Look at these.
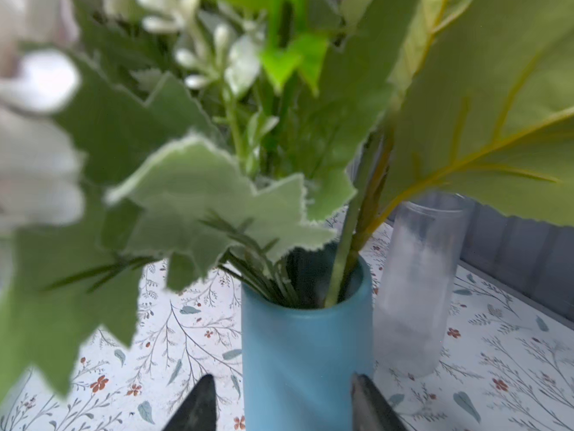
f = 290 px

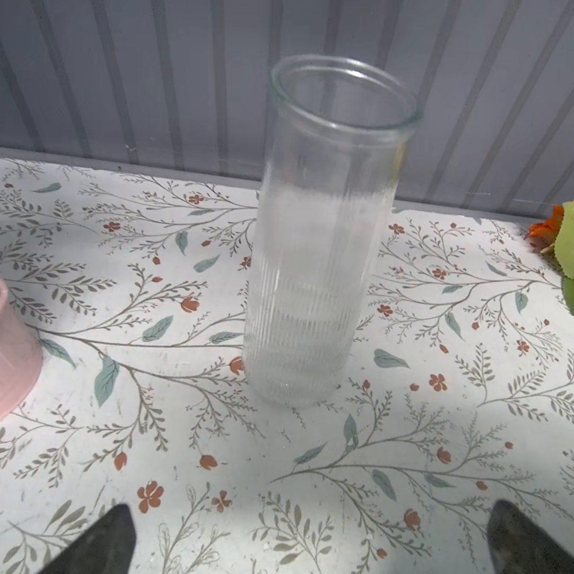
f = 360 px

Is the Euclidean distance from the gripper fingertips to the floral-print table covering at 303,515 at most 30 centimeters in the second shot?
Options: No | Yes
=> Yes
